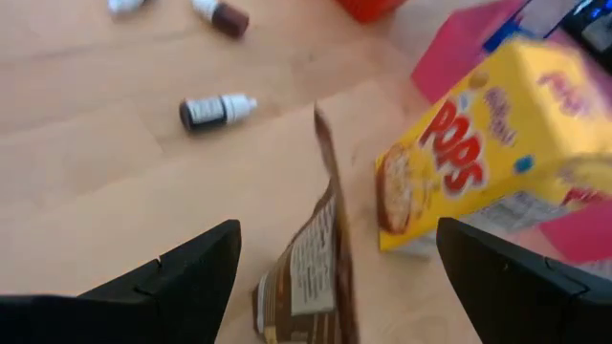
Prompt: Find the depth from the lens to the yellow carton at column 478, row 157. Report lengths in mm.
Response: approximately 147 millimeters

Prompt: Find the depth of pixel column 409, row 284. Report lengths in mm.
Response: approximately 205 millimeters

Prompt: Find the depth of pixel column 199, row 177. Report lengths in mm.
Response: approximately 182 millimeters

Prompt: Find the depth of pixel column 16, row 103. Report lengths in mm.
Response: approximately 161 millimeters

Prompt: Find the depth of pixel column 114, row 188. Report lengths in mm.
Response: approximately 161 millimeters

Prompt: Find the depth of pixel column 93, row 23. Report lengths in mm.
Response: approximately 200 millimeters

